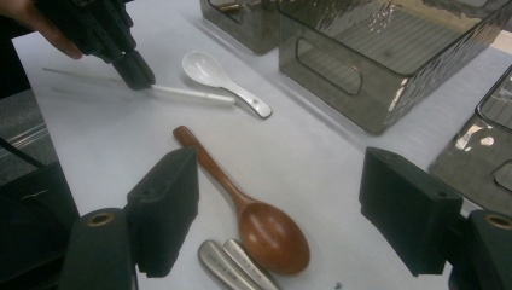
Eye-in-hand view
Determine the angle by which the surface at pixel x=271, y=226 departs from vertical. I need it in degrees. 81
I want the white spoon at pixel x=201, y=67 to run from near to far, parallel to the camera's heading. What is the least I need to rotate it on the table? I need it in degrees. 53
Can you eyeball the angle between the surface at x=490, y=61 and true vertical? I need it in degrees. 90
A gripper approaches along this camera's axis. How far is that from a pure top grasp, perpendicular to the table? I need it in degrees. 37
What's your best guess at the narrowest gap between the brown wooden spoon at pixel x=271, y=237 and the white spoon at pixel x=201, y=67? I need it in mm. 65
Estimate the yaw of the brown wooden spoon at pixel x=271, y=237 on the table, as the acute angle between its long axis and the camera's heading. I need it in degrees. 38
